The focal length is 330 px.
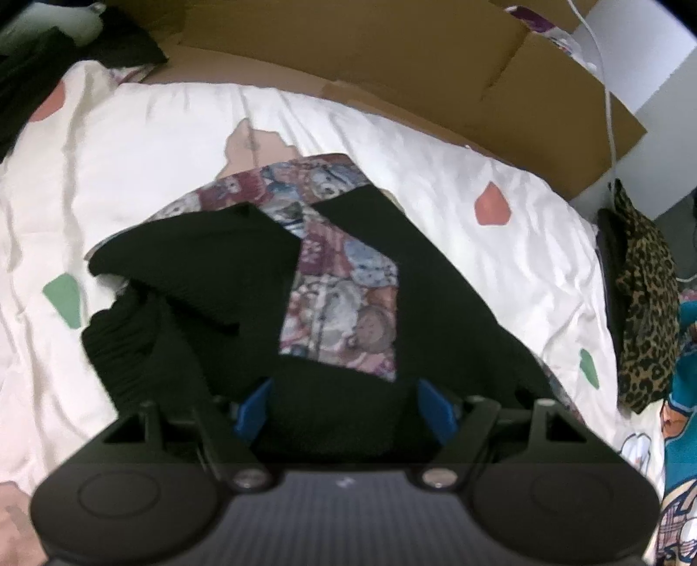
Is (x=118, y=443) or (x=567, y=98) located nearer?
(x=118, y=443)

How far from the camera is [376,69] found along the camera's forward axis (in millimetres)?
381

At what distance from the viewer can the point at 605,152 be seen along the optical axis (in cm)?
34.8

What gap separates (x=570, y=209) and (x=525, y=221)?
14.6 cm

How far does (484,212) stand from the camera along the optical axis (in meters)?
0.352

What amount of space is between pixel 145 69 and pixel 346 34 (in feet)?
0.962

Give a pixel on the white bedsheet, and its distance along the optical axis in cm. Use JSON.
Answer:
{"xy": [153, 143], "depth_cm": 24.6}

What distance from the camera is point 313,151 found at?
0.986 ft

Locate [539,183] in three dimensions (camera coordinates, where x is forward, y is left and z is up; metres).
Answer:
(0.394, -0.281, 0.173)

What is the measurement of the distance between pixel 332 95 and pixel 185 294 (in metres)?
0.366

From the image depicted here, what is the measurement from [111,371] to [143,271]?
0.064 m

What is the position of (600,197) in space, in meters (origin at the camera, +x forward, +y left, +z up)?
(0.423, -0.448, 0.184)

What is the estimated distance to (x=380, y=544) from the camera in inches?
1.65

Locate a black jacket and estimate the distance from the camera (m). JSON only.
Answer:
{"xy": [441, 300], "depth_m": 0.213}

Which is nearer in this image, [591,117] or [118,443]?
[118,443]

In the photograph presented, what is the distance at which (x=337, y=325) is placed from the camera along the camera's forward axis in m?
0.177

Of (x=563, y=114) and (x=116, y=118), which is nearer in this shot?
(x=116, y=118)

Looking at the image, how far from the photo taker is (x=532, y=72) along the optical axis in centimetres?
30.4

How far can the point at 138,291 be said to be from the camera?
174 mm
